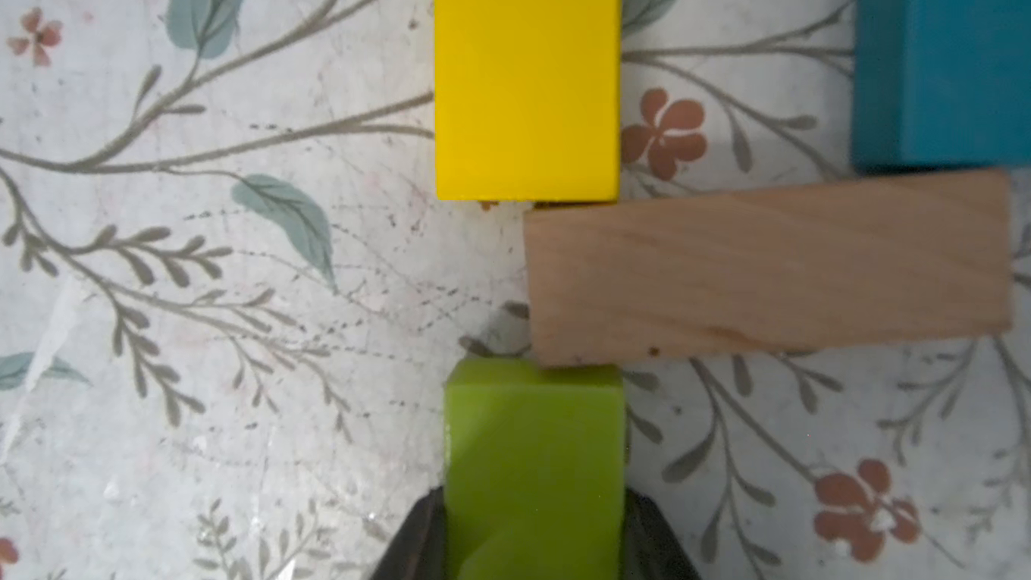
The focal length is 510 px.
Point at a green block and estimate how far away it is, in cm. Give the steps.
Pixel: (534, 424)
Opposite edges: (447, 528), (621, 528)
Apparent size = 621 - 447 = 174 px
Real size: about 2.8 cm
Depth = focal length * real size / apparent size = 510 * 2.8 / 174 = 8.2 cm
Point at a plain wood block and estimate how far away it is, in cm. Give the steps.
Pixel: (868, 259)
Opposite edges: (529, 289), (1009, 249)
Apparent size = sqrt((1009 - 529)^2 + (289 - 249)^2) = 482 px
Real size: about 7.4 cm
Depth = focal length * real size / apparent size = 510 * 7.4 / 482 = 7.8 cm
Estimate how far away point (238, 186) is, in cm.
10.1
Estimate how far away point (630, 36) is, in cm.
9.4
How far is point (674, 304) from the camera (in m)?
0.082
